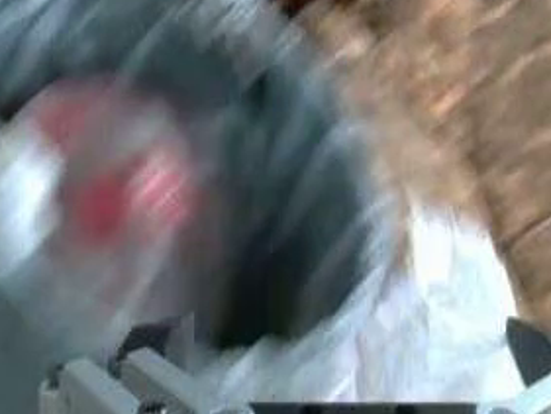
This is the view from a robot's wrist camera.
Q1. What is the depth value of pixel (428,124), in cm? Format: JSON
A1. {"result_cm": 185}

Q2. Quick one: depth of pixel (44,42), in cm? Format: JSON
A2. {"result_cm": 30}

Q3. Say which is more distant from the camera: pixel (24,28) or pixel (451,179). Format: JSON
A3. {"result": "pixel (451,179)"}

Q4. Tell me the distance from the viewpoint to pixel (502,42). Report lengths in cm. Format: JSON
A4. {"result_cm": 201}

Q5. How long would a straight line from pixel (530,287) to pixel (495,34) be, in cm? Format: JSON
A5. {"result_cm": 63}

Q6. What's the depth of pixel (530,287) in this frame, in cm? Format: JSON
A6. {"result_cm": 182}

